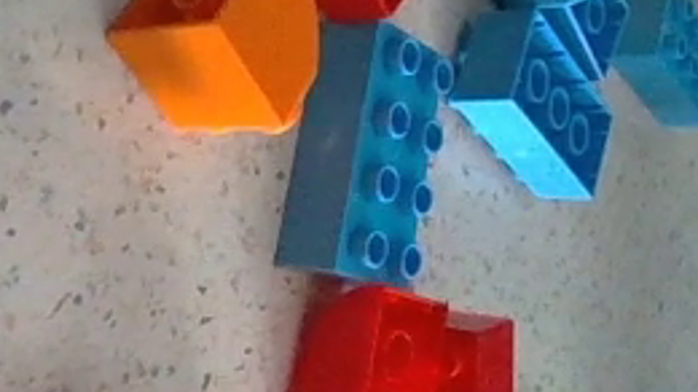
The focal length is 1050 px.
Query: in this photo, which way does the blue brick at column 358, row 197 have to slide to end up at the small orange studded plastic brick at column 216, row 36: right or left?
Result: left
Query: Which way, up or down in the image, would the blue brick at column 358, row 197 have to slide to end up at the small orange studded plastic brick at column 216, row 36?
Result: up
